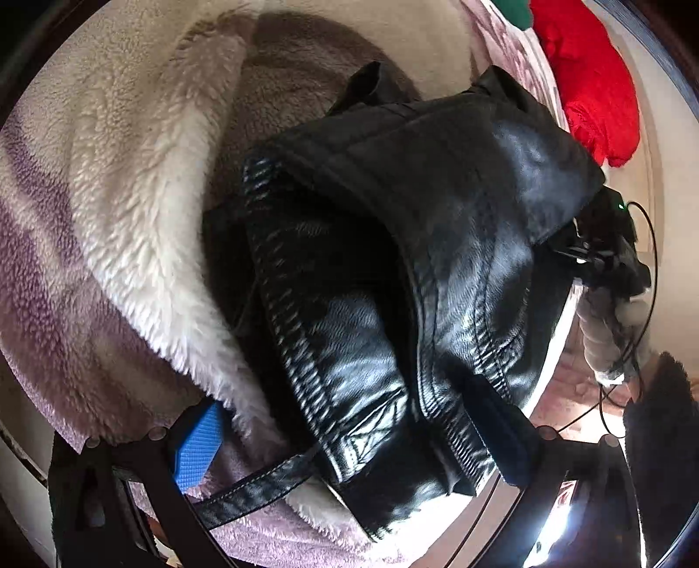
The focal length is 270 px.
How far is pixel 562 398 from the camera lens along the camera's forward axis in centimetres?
116.3

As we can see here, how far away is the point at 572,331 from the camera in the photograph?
1.26m
